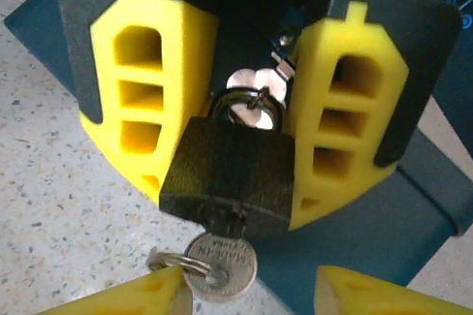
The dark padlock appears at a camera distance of 9.2 cm.
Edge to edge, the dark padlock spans 3.0 cm.
